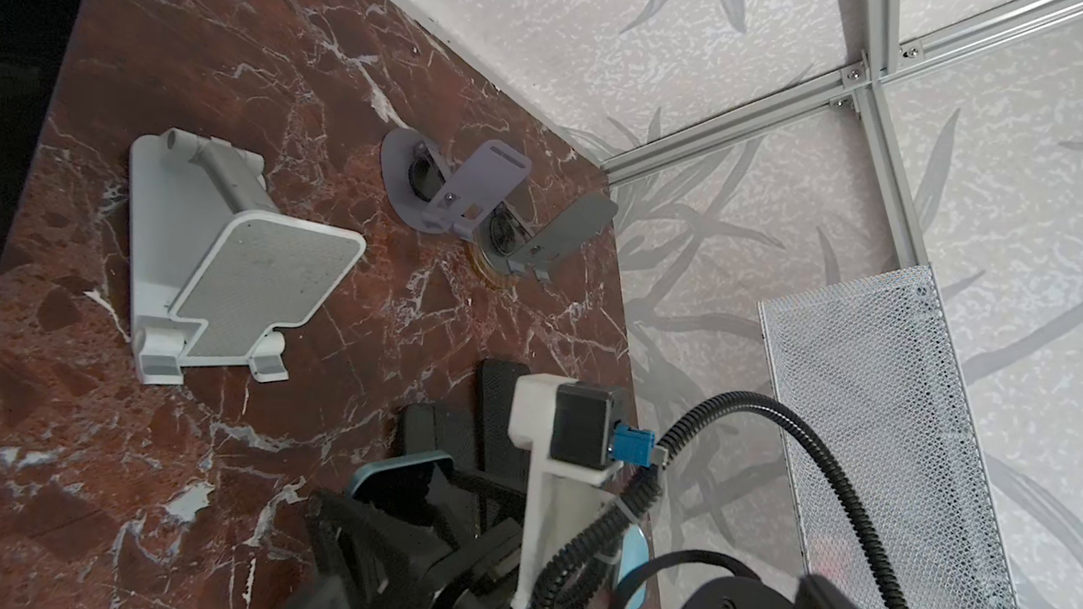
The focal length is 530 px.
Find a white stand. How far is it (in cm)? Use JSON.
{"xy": [237, 270], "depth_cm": 23.2}
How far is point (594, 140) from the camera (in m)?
0.80
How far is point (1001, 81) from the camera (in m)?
0.63
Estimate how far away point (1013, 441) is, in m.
0.59
